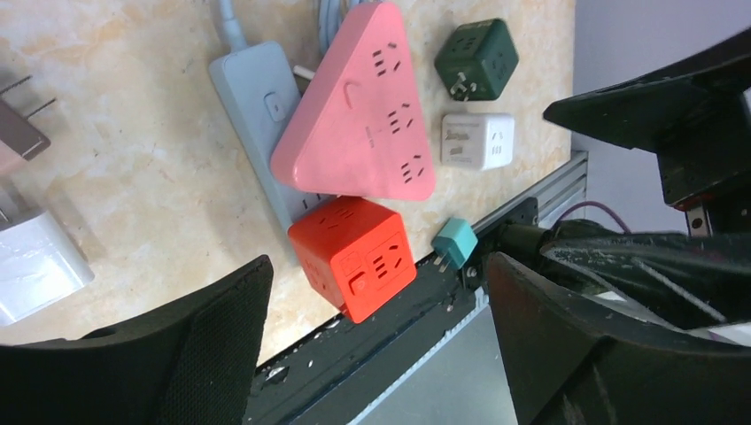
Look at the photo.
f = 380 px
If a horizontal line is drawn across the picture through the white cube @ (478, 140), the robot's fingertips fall below it.
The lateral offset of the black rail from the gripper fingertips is 0.027 m left.
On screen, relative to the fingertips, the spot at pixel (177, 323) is lower.
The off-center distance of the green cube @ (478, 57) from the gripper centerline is 0.089 m right.
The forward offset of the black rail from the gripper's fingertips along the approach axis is 0.054 m.
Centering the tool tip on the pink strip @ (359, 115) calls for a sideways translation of 0.015 m left.
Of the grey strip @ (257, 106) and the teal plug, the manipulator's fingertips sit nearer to the grey strip.
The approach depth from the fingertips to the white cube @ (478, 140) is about 0.220 m.
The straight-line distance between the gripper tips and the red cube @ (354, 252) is 0.094 m.
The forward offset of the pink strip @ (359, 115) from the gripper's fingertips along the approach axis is 0.129 m.
